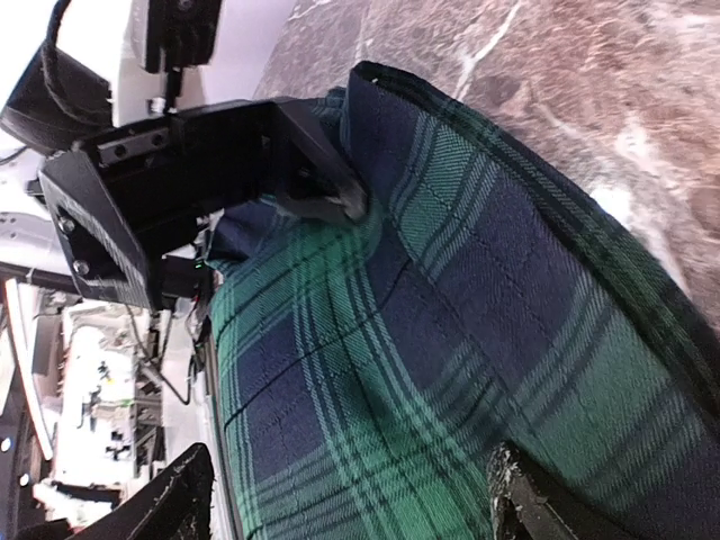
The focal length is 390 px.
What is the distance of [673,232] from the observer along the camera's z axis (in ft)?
0.250

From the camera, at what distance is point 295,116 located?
0.179 meters

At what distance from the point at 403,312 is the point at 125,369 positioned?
4.107m

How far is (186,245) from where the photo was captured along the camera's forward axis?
0.618ft

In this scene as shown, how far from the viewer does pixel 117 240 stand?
10.7 centimetres

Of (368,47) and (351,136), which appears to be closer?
(351,136)

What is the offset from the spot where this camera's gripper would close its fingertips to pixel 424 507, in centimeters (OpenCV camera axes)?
(2.3, 2.2, 1.0)

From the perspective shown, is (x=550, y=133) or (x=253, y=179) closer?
(x=550, y=133)

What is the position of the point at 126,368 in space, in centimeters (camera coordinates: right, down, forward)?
(-228.1, 99.7, 340.3)

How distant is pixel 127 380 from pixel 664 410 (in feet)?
13.506

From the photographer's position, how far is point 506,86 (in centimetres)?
13.4

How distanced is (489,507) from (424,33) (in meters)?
0.226

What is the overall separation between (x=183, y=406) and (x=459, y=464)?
0.591 metres

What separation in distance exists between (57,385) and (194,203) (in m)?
4.216

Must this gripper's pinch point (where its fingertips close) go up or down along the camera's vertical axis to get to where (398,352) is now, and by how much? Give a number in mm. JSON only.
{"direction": "up", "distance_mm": 22}

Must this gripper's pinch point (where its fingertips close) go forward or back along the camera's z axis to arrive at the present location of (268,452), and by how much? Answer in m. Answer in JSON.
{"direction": "forward", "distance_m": 0.052}

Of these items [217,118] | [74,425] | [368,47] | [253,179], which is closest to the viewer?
[217,118]

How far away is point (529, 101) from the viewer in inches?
4.88

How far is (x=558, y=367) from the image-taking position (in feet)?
0.287

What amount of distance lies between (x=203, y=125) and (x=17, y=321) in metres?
3.688

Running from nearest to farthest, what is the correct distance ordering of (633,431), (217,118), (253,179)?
(633,431), (217,118), (253,179)

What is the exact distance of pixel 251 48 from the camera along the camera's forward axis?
0.530 metres

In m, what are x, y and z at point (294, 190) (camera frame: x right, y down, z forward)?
(-0.030, -0.043, 0.201)

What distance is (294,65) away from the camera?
1.302ft

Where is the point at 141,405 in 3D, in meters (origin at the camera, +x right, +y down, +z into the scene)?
(-1.919, 1.239, 3.045)

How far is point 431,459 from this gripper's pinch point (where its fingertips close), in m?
0.033

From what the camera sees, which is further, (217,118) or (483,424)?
(217,118)
